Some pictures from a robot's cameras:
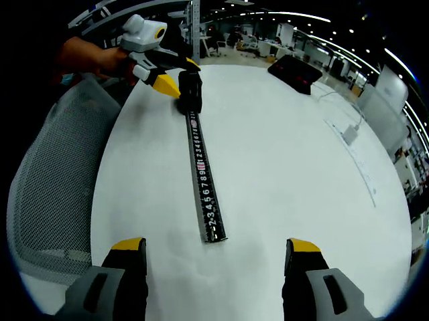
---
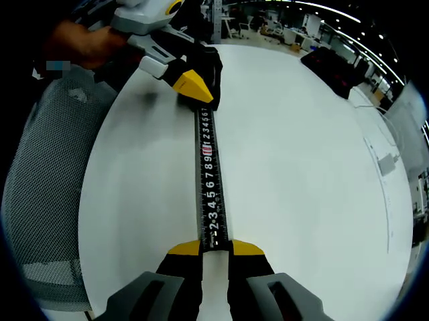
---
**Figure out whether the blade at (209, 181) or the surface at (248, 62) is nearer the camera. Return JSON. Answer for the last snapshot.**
{"estimate": "blade at (209, 181)"}

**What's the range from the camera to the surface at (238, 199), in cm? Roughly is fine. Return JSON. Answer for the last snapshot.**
{"estimate_cm": 14}

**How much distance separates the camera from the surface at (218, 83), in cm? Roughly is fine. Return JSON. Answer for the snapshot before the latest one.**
{"estimate_cm": 34}

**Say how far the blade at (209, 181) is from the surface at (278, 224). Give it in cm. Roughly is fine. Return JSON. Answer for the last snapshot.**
{"estimate_cm": 9}

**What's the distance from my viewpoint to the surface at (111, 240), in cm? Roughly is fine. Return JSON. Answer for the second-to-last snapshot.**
{"estimate_cm": 14}

